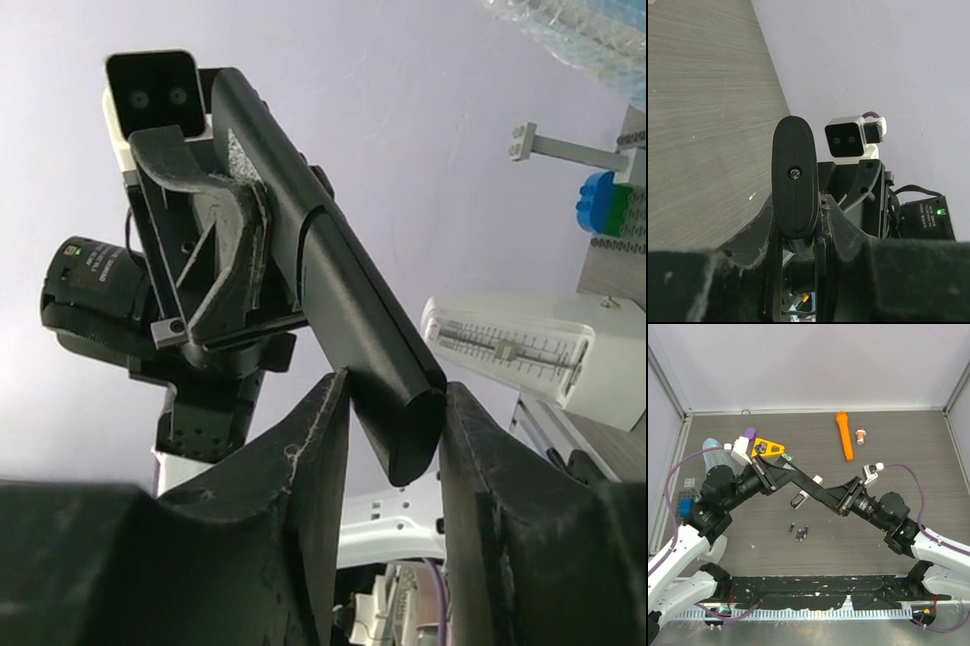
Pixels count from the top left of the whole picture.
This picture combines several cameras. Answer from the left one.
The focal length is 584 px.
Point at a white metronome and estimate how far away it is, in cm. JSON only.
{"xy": [545, 352], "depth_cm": 50.1}
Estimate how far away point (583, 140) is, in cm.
72.1
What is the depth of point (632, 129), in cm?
62.0
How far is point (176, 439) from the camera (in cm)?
36.8
